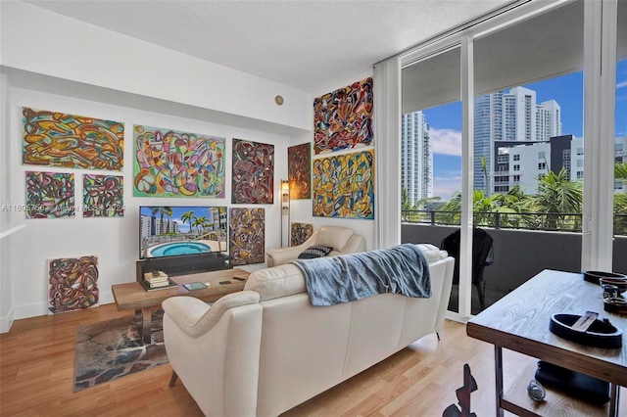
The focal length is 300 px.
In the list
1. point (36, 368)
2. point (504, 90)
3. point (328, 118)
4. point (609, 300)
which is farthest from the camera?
point (328, 118)

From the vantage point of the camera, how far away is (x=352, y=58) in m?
3.83

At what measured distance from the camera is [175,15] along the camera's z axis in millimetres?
2953

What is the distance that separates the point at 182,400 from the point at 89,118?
3.39m

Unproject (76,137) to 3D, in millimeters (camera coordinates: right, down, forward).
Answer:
(-2740, -822, 3512)

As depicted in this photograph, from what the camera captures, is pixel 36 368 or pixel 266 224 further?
pixel 266 224

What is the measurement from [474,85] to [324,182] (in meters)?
2.34

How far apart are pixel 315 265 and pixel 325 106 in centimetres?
362

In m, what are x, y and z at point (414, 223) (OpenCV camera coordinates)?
(1.53, 0.23, 4.56)

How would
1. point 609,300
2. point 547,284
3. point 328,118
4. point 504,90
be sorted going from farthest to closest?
1. point 328,118
2. point 504,90
3. point 547,284
4. point 609,300

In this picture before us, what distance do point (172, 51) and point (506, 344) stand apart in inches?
167

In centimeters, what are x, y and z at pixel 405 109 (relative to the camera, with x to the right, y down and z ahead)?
(126, -136, 416)

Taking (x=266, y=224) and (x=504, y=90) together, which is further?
(x=266, y=224)

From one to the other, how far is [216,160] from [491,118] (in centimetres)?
369

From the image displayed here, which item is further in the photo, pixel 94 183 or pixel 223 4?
pixel 94 183

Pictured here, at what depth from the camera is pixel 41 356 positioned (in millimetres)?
2420

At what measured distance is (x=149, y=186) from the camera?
402 centimetres

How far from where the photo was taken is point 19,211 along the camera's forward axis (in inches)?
127

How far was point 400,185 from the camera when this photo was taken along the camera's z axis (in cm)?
381

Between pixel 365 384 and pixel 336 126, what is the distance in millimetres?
3506

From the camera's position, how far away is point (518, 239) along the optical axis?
11.9 ft

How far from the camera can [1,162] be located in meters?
2.86

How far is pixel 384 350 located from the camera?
212 centimetres
